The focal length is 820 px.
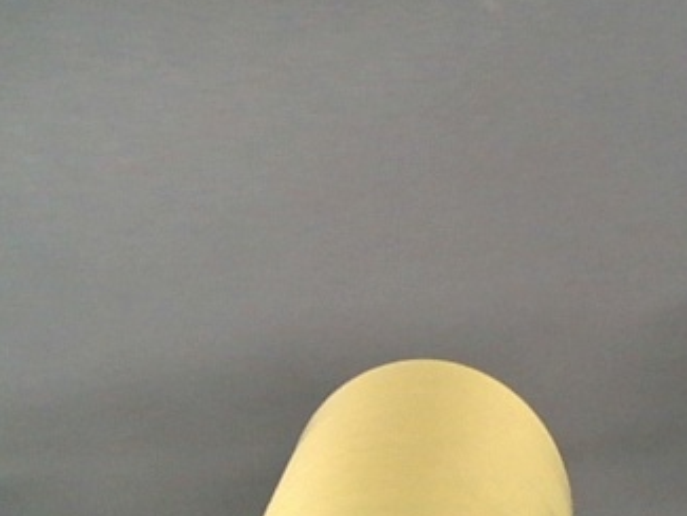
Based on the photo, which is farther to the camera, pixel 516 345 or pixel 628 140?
pixel 516 345

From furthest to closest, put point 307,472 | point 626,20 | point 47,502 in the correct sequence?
point 47,502 > point 626,20 > point 307,472

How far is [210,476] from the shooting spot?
369mm

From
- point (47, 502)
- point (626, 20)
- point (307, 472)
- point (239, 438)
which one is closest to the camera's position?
point (307, 472)

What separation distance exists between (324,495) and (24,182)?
0.876 ft

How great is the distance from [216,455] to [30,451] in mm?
92

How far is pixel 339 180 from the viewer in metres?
0.33

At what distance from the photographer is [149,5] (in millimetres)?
336

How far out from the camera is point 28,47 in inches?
13.90

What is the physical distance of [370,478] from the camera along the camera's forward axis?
5.73 inches

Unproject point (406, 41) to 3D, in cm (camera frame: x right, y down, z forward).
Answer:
(2.4, -8.1, 31.1)

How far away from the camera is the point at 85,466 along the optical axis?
15.16 inches

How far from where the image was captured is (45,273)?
0.37 metres

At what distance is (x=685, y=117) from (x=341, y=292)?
0.15 m

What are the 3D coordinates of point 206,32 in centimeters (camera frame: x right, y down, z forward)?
(-5.2, -8.7, 33.1)

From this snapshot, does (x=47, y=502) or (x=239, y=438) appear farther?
(x=47, y=502)

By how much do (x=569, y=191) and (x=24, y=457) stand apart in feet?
0.90

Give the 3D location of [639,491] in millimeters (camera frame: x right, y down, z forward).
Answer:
(120, 95, 317)

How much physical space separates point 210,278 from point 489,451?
0.21 m

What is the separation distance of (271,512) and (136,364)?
226 millimetres

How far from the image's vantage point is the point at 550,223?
30.8 centimetres

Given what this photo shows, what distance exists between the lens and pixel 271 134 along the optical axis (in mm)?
332

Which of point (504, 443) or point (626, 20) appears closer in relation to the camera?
point (504, 443)
